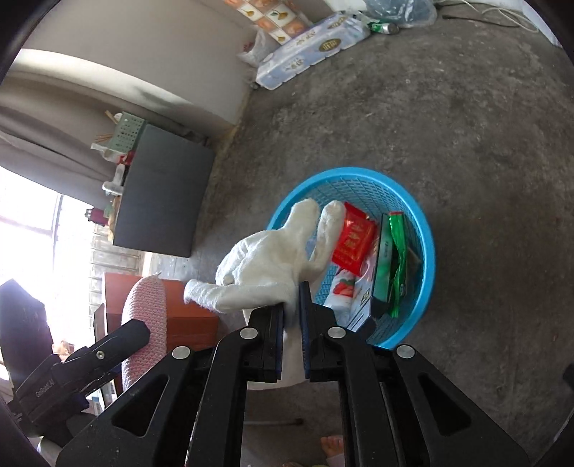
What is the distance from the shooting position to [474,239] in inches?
12.53

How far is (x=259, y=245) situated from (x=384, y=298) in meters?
0.147

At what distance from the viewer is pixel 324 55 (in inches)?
25.35

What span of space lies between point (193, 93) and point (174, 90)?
0.092 m

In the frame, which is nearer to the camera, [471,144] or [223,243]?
[471,144]

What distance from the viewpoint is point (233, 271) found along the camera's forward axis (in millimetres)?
124

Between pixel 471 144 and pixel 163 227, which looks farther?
pixel 163 227

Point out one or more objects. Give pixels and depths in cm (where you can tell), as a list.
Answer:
- white cloth glove (272, 262): 12.6 cm
- green wrapper (398, 259): 23.3 cm
- red packet (353, 242)

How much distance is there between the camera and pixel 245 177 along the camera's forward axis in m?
0.810

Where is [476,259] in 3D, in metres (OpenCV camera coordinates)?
(0.347, 0.044, 0.309)

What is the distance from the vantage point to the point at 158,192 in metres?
0.831

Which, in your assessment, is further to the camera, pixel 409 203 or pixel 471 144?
pixel 471 144

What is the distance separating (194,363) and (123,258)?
2387mm

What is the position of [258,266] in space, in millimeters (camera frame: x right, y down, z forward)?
(-19, 17, 121)

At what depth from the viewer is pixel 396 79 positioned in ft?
1.522

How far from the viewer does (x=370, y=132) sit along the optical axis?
50.4cm

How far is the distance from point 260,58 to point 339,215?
1.055 m

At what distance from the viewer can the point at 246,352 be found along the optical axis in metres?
0.069
